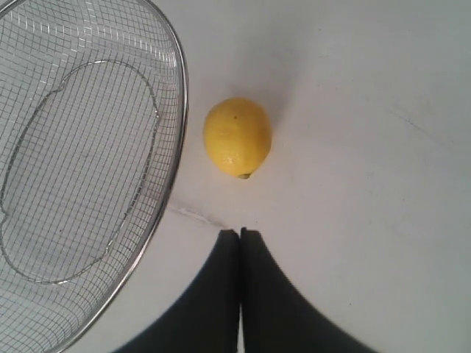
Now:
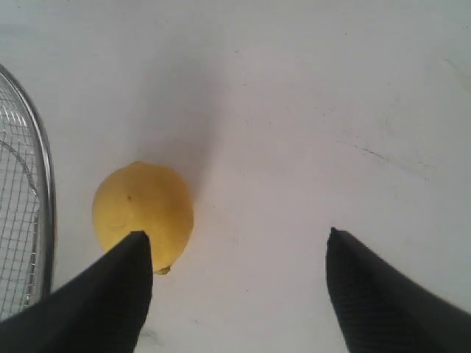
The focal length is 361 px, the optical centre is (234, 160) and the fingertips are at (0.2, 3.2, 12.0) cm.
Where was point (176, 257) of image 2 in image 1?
[256, 168]
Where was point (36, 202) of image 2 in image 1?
[157, 118]
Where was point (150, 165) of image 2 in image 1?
[249, 102]
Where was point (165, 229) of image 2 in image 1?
[255, 145]
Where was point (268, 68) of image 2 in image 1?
[342, 46]
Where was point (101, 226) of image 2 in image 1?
[211, 133]
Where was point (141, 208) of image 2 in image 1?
[243, 125]
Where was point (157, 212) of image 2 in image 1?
[252, 132]
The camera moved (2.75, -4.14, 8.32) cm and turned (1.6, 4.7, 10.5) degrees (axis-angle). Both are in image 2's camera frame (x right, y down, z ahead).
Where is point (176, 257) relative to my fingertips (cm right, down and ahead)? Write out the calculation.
Match in image 1: (256, 168)
Lens distortion: small
Without the rotation = (256, 168) rotated by (-1.6, -4.7, -10.5) degrees = (229, 177)
Parallax in y = 177 - 257 = -80 px
Pixels from centre = 177 - 160 = 17 px
Depth = (focal length * move down - pixels from centre * move ahead) / parallax = (361 * (-4.14) - 17 * 8.32) / (-80) = (-1494.54 - 141.44) / (-80) = -1635.98 / (-80) = 20.4 cm
Right of the camera = (x - centre x) * depth / focal length = (176 - 234) * 20.4 / 361 = -3.3 cm
Down from the camera = (y - centre y) * depth / focal length = (257 - 160) * 20.4 / 361 = 5.5 cm
Offset = (right, down, depth) - fingertips = (-3.3, 5.5, 20.4) - (0.2, 3.2, 12.0) = (-3.5, 2.3, 8.4) cm
If I closed now, would that point be between the fingertips? no
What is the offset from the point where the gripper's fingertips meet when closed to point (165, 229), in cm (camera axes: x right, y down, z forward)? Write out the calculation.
Match in image 1: (255, 145)
Lens distortion: small
Without the rotation = (255, 145) rotated by (-1.6, -4.7, -10.5) degrees = (223, 154)
Parallax in y = 154 - 229 = -75 px
Pixels from centre = 154 - 160 = -6 px
Depth = (focal length * move down - pixels from centre * move ahead) / parallax = (361 * (-4.14) - (-6) * 8.32) / (-75) = (-1494.54 - (-49.92)) / (-75) = -1444.62 / (-75) = 19.3 cm
Right of the camera = (x - centre x) * depth / focal length = (165 - 234) * 19.3 / 361 = -3.7 cm
Down from the camera = (y - centre y) * depth / focal length = (229 - 160) * 19.3 / 361 = 3.7 cm
Offset = (right, down, depth) - fingertips = (-3.7, 3.7, 19.3) - (0.2, 3.2, 12.0) = (-3.9, 0.5, 7.3) cm
If I closed now, would that point be between the fingertips? no
